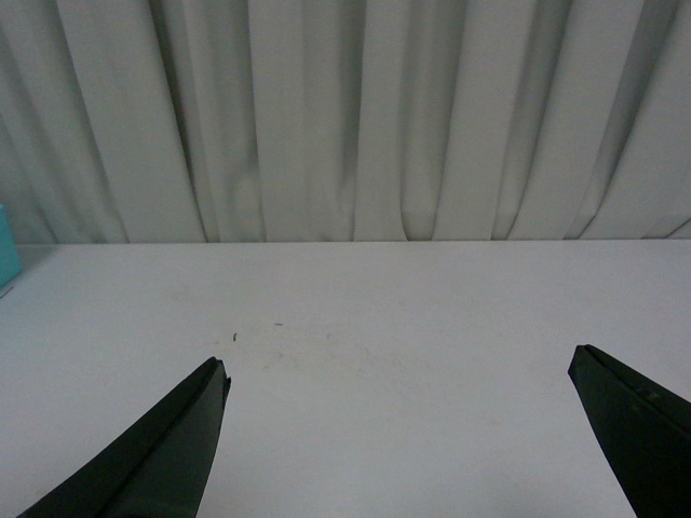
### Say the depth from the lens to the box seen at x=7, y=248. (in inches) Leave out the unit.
23.3

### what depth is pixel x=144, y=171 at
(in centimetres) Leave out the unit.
58.9

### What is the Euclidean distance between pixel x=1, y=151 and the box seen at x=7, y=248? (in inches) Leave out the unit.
5.3

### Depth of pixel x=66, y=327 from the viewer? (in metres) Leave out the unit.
0.518

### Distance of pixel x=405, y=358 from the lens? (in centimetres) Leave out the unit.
46.5

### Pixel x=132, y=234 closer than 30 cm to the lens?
No.

